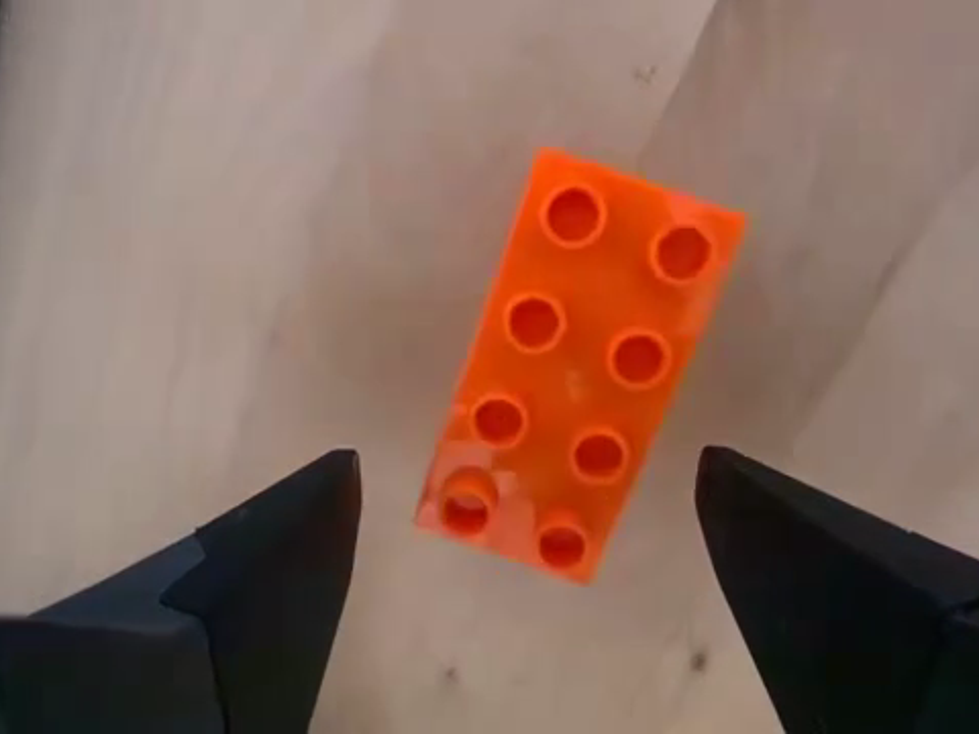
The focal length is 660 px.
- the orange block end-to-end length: 60 mm.
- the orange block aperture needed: 29 mm.
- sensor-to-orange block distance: 95 mm.
